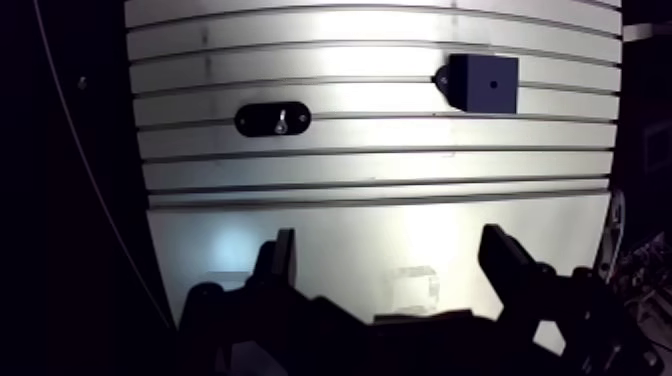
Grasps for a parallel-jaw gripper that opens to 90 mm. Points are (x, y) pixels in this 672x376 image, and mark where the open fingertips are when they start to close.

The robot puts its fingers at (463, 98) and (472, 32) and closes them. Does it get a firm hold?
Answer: No

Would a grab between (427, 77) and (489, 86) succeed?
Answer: No

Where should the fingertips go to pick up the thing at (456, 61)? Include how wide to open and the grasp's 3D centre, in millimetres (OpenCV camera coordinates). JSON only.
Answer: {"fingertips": [[475, 115], [478, 48]], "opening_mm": 90, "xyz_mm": [206, -145, 464]}

